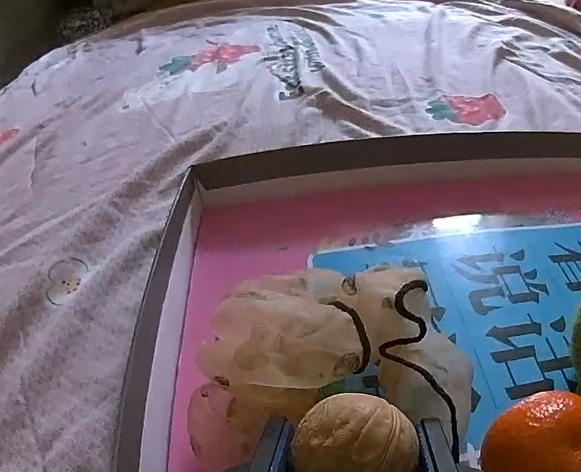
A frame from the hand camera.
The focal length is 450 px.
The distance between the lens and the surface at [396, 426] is 3.7 inches.
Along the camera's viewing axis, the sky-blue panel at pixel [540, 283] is 7.0 inches out.
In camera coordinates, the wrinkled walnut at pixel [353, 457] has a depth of 3.6 inches.
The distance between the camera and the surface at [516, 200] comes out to 9.0 inches.
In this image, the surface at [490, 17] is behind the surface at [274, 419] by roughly 17.7 inches.
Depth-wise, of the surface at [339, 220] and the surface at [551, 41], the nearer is the surface at [339, 220].
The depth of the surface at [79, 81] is 20.6 inches.
